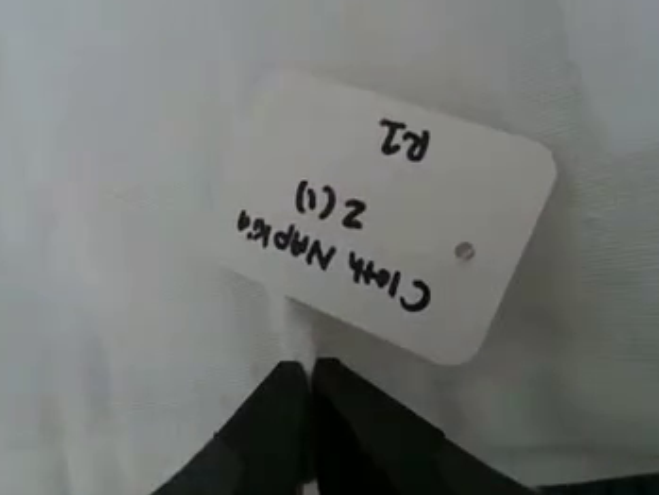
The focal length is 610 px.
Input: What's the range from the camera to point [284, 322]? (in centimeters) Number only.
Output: 11.8
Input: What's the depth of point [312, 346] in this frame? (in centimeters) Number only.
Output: 11.7
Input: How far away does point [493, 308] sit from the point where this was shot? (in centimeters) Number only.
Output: 10.9
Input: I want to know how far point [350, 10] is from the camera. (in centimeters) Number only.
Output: 12.2
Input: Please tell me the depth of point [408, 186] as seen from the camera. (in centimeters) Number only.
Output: 11.5
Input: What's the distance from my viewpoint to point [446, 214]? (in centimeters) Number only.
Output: 11.3
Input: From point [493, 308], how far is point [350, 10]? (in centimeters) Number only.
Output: 6.2
